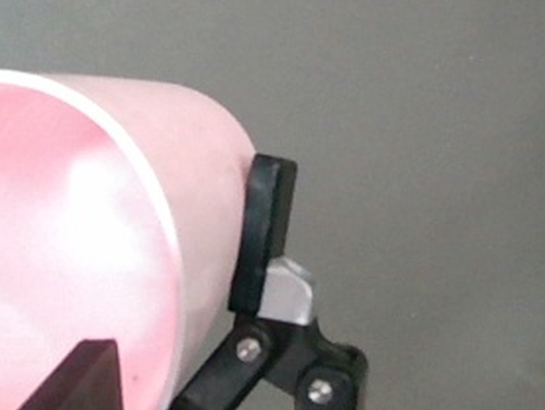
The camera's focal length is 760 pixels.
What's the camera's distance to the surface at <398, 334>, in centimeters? It's roughly 67.4 centimeters from the lens.
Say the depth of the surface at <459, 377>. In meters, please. The surface at <459, 377> sits about 0.685 meters away.
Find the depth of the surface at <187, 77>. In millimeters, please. I'd estimate 596 millimeters.
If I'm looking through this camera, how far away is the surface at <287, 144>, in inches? Depth: 23.9 inches.
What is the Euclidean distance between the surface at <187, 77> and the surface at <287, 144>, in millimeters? Around 94 millimeters.
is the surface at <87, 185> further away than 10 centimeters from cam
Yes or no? Yes
